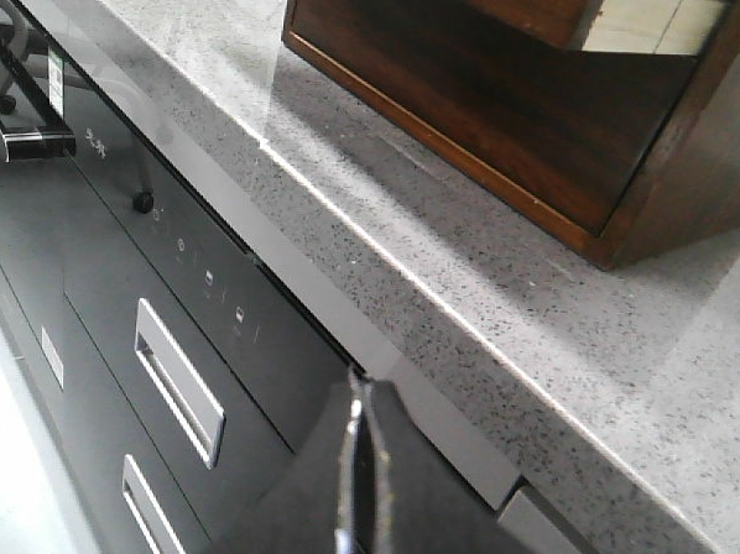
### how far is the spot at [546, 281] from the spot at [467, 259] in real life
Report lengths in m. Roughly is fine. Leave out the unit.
0.04

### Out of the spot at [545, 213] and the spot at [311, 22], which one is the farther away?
spot at [311, 22]

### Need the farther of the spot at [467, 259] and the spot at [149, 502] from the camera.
spot at [149, 502]

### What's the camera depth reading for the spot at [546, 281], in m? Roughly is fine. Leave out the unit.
0.31

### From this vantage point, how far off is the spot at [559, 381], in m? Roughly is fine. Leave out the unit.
0.25

